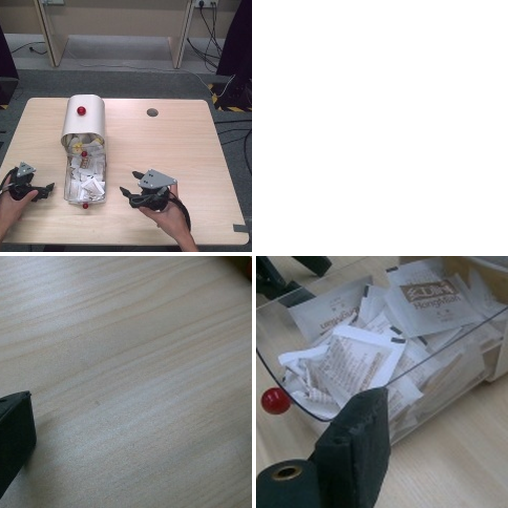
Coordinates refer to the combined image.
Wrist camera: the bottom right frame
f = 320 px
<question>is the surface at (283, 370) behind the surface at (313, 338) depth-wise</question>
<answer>no</answer>
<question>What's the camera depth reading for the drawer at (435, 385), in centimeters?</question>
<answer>20.1</answer>
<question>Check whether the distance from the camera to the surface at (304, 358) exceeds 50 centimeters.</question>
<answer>no</answer>
